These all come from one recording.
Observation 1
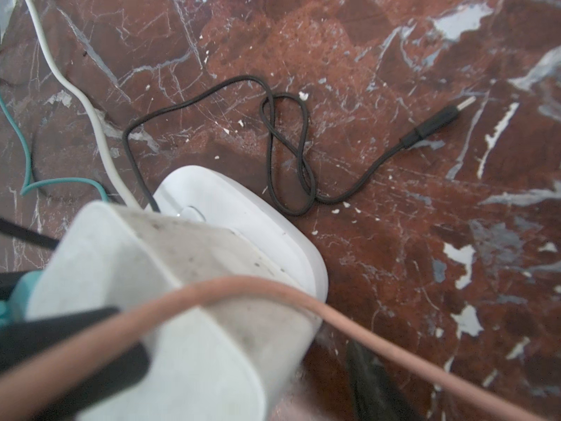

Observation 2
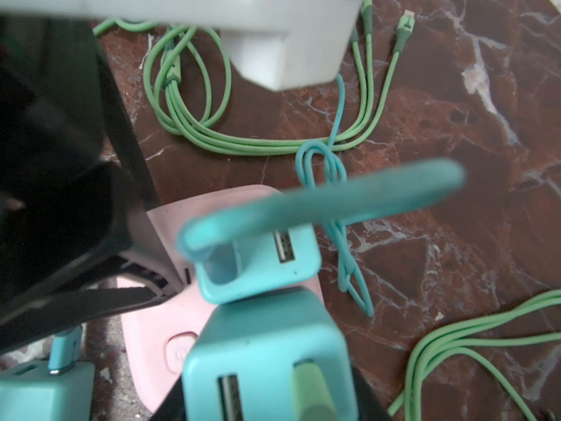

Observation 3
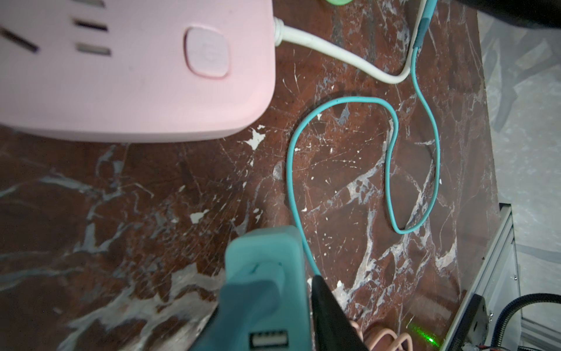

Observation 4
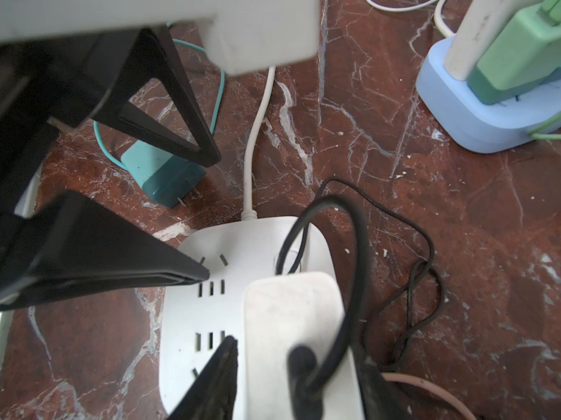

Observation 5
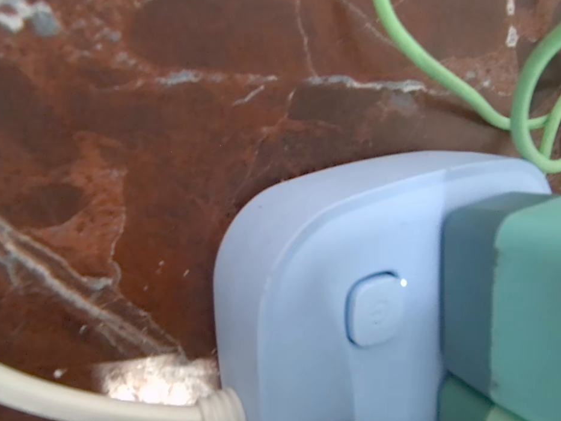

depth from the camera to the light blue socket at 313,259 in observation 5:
8.4 cm
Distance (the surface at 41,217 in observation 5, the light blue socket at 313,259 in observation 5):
6.0 cm
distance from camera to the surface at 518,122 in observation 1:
9.4 cm
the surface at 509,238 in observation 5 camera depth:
8.6 cm
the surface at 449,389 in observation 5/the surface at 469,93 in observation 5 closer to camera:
the surface at 449,389 in observation 5
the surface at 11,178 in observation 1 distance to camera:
27.4 cm
